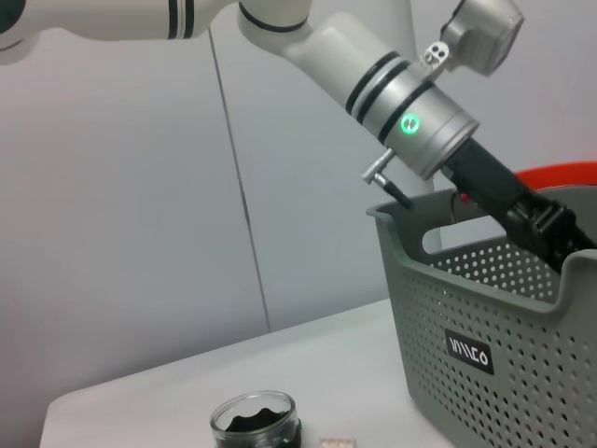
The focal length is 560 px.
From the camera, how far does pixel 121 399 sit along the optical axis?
0.71 m

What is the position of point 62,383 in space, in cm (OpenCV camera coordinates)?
(-34.1, 22.2, 80.5)

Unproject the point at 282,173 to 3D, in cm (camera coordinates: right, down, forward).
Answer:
(-3.3, -8.0, 86.0)

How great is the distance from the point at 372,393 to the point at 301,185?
1.200 feet

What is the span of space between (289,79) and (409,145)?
43.7 cm

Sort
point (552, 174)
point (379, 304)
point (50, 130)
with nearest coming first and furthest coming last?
1. point (552, 174)
2. point (50, 130)
3. point (379, 304)

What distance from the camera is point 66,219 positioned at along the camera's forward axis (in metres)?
0.78

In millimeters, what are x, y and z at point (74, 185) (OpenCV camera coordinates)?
(-315, -56, 782)

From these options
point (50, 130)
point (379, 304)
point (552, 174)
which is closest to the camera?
point (552, 174)

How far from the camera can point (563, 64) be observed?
617mm

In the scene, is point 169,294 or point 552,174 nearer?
point 552,174

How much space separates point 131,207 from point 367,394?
42.6 cm

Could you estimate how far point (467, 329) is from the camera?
0.41m

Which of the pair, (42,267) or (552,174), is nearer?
(552,174)

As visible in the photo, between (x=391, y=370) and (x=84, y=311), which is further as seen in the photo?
(x=84, y=311)

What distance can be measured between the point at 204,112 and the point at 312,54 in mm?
379

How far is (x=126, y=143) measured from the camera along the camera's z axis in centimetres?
79.3

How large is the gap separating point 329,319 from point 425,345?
14.66 inches

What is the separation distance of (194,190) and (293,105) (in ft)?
0.64

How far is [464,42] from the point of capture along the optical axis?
465 millimetres

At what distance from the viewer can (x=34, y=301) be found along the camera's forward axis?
780mm

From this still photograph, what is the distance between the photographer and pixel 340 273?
2.988ft

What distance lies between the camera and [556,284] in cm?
62.1
